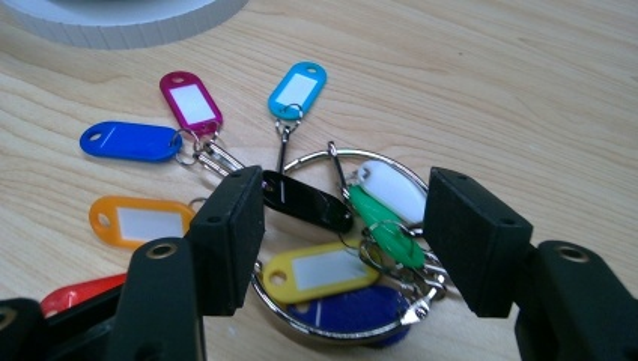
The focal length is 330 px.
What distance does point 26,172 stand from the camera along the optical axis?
148mm

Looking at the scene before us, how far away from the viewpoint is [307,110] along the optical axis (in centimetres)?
17.8

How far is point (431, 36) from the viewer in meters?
0.221

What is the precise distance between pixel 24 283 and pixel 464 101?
22.8 cm

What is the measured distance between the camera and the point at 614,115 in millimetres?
198

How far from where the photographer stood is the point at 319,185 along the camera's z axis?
0.515ft

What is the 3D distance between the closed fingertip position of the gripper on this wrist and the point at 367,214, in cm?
2.5

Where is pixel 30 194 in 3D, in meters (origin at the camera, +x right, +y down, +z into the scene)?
(-0.126, 0.006, 0.143)

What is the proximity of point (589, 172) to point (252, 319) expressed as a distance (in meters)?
0.188

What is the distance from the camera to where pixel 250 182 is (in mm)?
87

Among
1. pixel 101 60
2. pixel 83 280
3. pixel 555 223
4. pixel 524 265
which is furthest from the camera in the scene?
pixel 101 60

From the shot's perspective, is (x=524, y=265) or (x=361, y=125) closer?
(x=524, y=265)

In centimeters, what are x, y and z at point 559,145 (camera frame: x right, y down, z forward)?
(13.5, -2.0, 18.2)

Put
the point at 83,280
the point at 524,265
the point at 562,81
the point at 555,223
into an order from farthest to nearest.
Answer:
1. the point at 562,81
2. the point at 555,223
3. the point at 83,280
4. the point at 524,265

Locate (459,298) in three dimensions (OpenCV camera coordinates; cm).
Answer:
(5.9, 4.9, 13.6)

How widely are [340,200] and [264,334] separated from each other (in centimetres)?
6.5

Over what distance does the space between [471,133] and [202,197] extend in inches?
5.74

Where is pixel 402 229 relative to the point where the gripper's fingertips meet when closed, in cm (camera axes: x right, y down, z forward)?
(2.4, 1.3, 1.6)

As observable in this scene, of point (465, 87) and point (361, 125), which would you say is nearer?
point (361, 125)

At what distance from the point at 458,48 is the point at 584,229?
0.432 feet

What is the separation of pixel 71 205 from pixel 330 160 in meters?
0.118

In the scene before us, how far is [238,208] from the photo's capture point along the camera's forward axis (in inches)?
2.96

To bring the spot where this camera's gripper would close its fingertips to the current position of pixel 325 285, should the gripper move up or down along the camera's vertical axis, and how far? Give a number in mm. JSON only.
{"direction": "down", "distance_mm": 34}

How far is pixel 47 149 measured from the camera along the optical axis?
15.4 centimetres

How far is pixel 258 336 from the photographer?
0.123 meters

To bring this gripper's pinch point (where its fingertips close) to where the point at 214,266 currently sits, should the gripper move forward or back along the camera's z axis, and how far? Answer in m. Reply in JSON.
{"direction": "back", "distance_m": 0.042}

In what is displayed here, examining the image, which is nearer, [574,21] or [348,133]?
[348,133]
